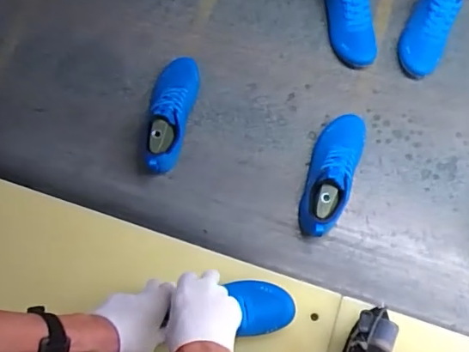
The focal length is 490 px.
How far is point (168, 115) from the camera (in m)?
0.839
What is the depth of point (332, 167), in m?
0.793
